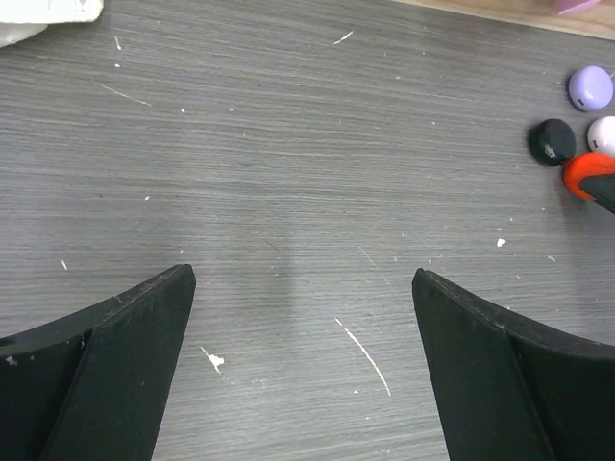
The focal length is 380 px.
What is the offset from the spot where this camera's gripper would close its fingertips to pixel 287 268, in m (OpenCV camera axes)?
(-0.013, 0.011, 0.145)

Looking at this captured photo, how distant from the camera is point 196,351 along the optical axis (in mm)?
267

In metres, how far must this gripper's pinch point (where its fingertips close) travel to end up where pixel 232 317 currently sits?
0.146

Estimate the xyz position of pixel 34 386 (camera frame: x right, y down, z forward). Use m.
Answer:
(-0.046, 0.026, 0.062)

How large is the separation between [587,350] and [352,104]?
293 millimetres

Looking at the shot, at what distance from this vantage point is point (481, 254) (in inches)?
13.82

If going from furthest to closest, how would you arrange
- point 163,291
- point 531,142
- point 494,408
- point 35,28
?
point 531,142
point 35,28
point 163,291
point 494,408

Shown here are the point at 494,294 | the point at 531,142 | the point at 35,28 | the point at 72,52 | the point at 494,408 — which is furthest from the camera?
the point at 531,142

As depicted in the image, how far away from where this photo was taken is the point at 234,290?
0.281 meters

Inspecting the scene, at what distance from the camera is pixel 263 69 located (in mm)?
309

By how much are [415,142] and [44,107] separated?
0.294m

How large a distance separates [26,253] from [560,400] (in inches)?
11.44

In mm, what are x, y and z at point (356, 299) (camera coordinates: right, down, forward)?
(39, 55, 308)

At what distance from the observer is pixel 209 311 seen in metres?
0.274

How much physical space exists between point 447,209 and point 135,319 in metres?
0.305

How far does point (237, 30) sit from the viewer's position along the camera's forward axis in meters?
0.306

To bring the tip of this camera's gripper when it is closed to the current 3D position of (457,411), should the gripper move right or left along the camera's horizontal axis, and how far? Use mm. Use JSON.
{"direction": "right", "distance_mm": 45}

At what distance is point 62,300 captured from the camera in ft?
0.810

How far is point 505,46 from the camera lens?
1.287ft

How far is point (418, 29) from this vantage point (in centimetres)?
36.1

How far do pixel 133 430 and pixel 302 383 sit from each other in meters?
0.203

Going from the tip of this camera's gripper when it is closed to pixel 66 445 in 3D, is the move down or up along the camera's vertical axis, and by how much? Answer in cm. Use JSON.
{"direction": "down", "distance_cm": 2.6}

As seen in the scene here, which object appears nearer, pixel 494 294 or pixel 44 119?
pixel 44 119

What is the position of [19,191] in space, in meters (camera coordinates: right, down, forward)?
(-0.191, -0.027, 0.247)

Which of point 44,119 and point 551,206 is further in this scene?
point 551,206

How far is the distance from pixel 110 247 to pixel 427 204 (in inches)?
10.21

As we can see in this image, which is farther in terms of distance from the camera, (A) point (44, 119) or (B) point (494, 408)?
(A) point (44, 119)
